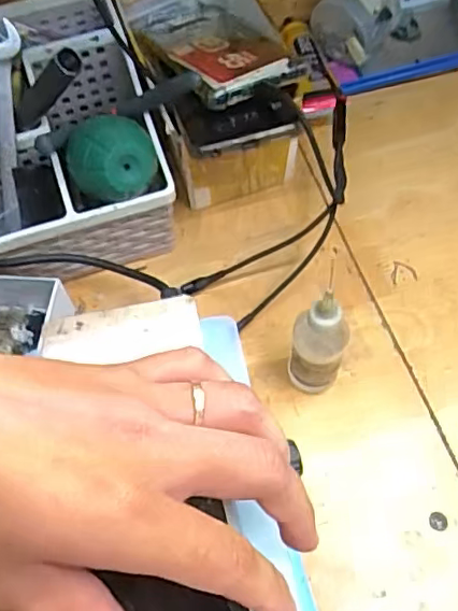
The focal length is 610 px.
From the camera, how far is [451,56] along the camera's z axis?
20.75 inches

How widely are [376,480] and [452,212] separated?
22.5 cm

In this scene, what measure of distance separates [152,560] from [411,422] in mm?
272

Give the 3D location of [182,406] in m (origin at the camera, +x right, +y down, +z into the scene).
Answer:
(-0.017, 0.036, 0.217)

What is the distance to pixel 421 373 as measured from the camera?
0.426m

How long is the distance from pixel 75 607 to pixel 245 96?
333mm

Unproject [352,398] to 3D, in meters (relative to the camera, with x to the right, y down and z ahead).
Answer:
(0.085, 0.065, 0.422)

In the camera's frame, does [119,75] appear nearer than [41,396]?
No

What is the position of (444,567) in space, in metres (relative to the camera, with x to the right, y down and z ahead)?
(0.129, 0.158, 0.368)

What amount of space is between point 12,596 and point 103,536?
0.142ft

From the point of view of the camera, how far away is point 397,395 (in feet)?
1.385

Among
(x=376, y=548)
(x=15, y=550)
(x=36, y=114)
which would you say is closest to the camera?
(x=15, y=550)

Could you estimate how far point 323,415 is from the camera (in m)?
0.415

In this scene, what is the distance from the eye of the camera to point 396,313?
1.488 ft

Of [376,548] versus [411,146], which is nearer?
[376,548]

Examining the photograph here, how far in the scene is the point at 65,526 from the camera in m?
0.177

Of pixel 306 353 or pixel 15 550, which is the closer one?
pixel 15 550

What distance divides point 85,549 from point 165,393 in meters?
0.061

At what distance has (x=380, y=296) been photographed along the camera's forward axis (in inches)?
18.08

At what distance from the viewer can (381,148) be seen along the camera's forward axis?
51.7 cm

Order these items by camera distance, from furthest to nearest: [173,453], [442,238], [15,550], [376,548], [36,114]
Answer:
1. [442,238]
2. [36,114]
3. [376,548]
4. [173,453]
5. [15,550]

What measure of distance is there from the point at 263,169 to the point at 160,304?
21.9 cm

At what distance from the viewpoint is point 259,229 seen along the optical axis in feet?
1.632
